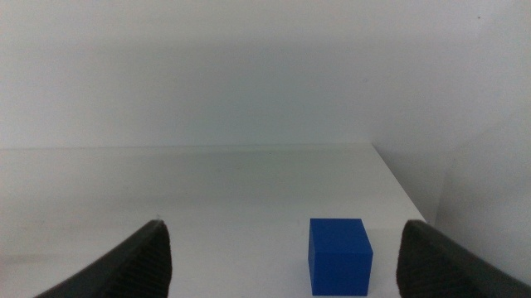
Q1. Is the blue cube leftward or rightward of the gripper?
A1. right

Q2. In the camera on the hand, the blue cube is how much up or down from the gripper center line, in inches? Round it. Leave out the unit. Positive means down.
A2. +5

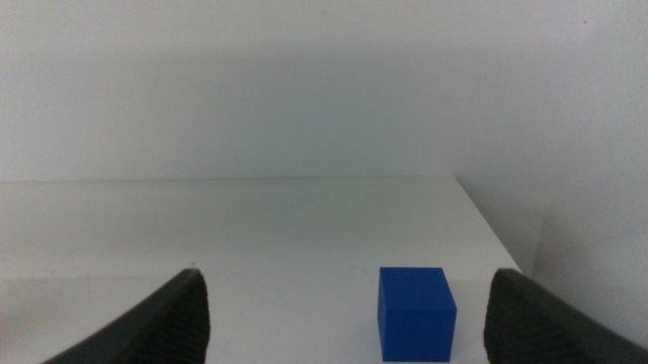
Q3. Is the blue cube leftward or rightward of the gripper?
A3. right

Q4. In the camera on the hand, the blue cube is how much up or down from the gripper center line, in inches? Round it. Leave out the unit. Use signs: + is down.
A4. +5

